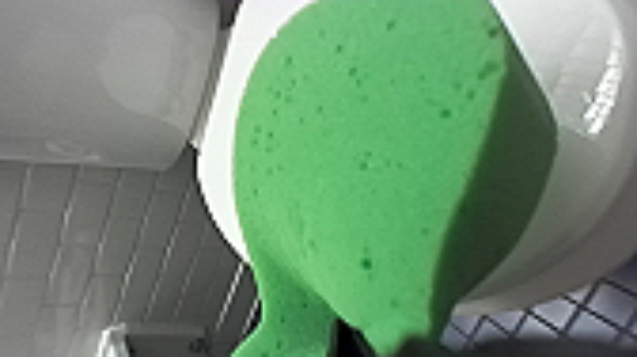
The point at x=149, y=222 appears at a camera distance of 805 mm.
The camera sees the white lid at x=578, y=115 at a depth of 160 mm.
Along the camera's viewing axis, the point at x=604, y=203 is 157 mm out.
The point at x=608, y=112 is at a depth of 152 mm.
